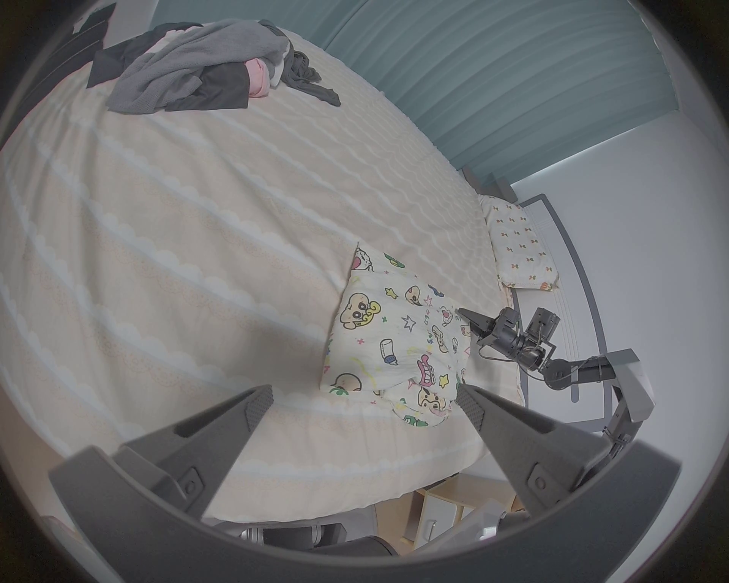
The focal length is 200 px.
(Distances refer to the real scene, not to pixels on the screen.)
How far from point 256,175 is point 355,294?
0.208m

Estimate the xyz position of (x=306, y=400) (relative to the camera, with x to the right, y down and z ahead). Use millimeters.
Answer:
(-61, 116, 187)

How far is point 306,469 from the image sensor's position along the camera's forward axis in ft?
0.524

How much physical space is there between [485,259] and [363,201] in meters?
0.666

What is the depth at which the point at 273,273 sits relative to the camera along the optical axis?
20.7cm

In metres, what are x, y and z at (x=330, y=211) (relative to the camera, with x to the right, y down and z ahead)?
(-0.050, -0.121, 0.285)

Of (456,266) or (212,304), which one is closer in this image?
(212,304)

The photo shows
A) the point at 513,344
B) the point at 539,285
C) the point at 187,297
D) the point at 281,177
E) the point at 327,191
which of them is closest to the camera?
the point at 187,297

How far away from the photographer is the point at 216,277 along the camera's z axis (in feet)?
0.546

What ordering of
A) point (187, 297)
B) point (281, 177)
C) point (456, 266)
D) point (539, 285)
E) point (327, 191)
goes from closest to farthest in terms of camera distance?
1. point (187, 297)
2. point (281, 177)
3. point (327, 191)
4. point (456, 266)
5. point (539, 285)

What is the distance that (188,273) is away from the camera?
0.488 ft

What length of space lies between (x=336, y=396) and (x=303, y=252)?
178 millimetres

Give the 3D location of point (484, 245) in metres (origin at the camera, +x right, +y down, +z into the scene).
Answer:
(0.568, -0.217, 0.822)

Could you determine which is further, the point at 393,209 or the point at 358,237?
the point at 393,209

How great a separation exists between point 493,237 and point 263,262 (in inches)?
44.81

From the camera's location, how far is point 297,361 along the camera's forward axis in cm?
19.6

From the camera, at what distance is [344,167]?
340 mm

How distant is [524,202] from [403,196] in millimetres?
1354

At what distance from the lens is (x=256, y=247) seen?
0.200m

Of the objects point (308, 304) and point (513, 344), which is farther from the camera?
point (513, 344)

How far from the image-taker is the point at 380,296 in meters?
0.243

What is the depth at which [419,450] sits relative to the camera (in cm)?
26.3

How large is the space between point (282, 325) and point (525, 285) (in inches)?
45.04
